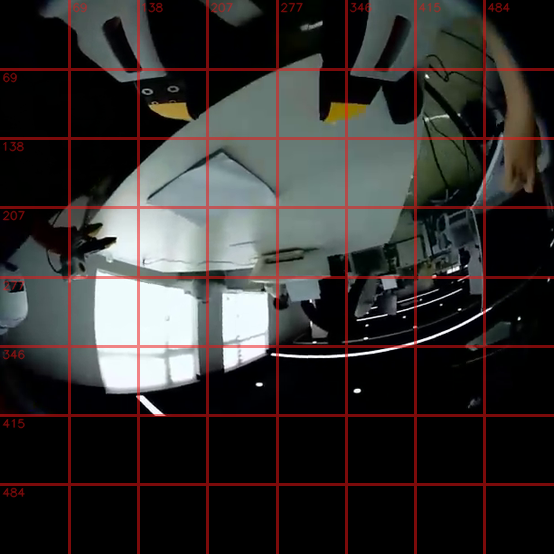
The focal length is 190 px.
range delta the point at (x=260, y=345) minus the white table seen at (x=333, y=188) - 338.8 cm.
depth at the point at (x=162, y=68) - 4.8 cm.
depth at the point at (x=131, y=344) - 147.3 cm.
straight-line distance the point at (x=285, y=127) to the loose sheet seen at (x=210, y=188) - 22.7 cm.
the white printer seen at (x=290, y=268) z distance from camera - 100.6 cm.
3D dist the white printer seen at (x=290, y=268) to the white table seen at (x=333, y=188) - 67.8 cm.
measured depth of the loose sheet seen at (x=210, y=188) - 40.7 cm.
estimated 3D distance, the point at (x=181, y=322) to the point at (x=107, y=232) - 249.9 cm.
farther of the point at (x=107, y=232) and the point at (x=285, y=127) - The point at (x=107, y=232).
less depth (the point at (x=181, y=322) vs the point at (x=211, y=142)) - The point at (x=211, y=142).
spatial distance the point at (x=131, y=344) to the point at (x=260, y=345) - 323.4 cm.
